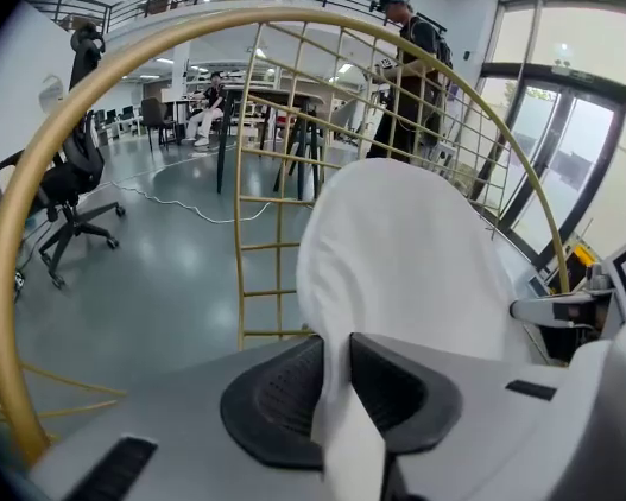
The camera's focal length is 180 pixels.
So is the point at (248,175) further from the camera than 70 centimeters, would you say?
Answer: yes
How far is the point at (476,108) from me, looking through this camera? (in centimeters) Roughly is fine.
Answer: 184
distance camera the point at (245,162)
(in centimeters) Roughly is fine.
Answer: 190
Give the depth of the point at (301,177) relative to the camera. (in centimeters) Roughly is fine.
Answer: 119
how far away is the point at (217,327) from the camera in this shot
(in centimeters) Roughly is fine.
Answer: 56
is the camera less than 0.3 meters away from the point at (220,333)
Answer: no
